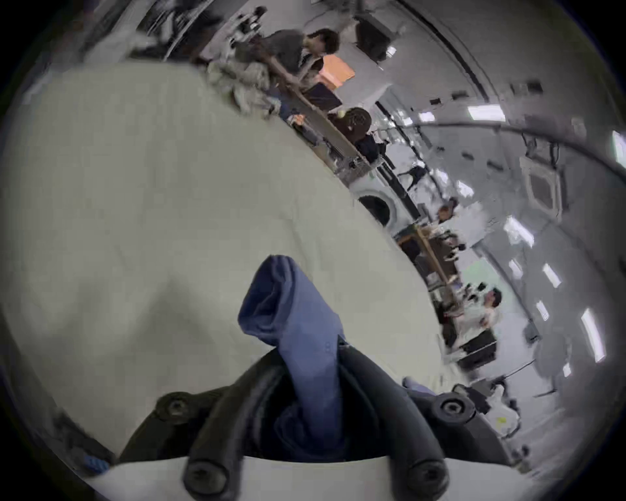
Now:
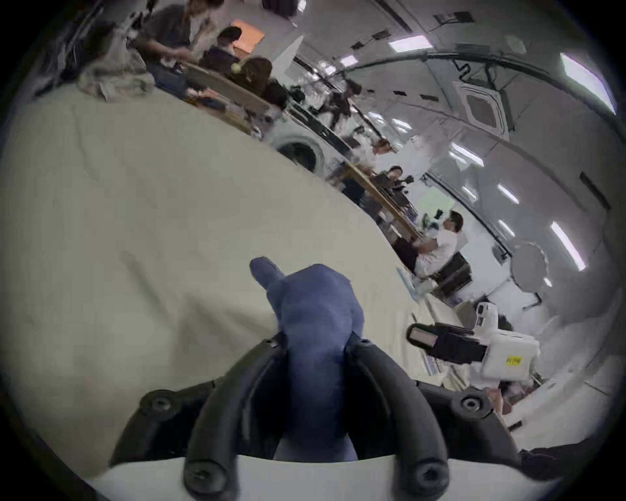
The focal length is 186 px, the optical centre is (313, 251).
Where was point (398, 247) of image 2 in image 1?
[440, 313]
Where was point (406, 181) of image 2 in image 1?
[459, 247]
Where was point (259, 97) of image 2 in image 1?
[354, 146]
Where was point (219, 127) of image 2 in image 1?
[327, 173]
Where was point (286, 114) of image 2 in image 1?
[374, 170]
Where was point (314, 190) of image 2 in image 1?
[390, 252]
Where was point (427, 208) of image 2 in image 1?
[472, 278]
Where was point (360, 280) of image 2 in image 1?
[414, 339]
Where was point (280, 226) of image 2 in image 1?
[376, 285]
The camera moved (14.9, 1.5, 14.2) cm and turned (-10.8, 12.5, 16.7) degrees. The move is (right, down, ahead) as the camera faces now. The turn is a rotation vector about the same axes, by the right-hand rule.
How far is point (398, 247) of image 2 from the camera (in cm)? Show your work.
In image 1: (440, 313)
Lens distortion: too large to triangulate
Depth ≈ 206.0 cm
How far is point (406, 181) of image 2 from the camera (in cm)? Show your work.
In image 1: (459, 247)
Lens distortion: too large to triangulate
Depth ≈ 390.3 cm
